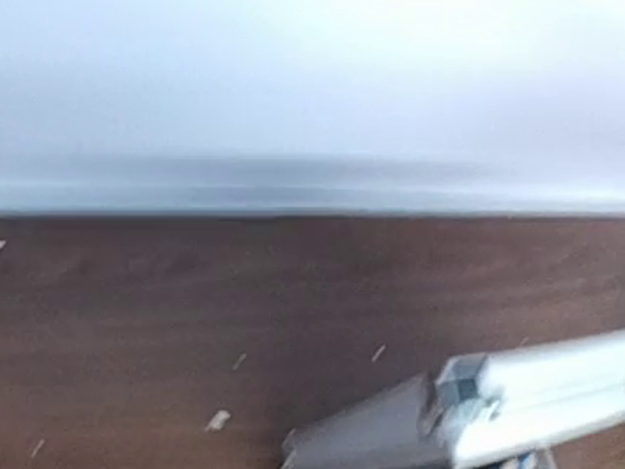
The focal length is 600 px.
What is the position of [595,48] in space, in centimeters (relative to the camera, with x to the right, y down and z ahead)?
(24.4, -16.0, 45.7)

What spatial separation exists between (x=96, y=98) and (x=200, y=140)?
0.094 m

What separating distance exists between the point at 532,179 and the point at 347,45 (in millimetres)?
303

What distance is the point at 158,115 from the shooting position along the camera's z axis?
0.428 m

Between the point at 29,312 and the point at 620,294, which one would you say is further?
the point at 620,294

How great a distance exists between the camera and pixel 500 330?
50.7cm

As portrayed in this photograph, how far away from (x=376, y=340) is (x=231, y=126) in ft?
0.667

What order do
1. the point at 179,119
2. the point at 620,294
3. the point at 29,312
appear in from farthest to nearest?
the point at 620,294
the point at 179,119
the point at 29,312

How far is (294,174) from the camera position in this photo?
0.521 m

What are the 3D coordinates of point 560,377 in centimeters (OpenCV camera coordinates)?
(8.9, 5.2, 19.7)

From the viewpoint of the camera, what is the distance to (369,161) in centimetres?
52.8

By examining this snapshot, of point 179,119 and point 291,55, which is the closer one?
point 291,55

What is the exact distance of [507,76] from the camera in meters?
0.469

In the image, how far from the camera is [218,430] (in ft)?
1.278

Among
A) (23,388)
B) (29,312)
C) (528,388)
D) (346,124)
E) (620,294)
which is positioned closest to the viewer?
(528,388)

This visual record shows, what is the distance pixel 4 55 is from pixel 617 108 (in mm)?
544

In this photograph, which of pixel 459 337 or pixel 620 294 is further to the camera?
pixel 620 294

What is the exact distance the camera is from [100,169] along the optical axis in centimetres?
46.0

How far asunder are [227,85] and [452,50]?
0.172 m

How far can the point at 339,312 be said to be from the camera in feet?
1.549

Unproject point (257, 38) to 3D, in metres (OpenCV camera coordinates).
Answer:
(-0.037, -0.133, 0.388)

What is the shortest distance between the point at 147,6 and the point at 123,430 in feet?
0.908

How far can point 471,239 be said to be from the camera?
0.560m
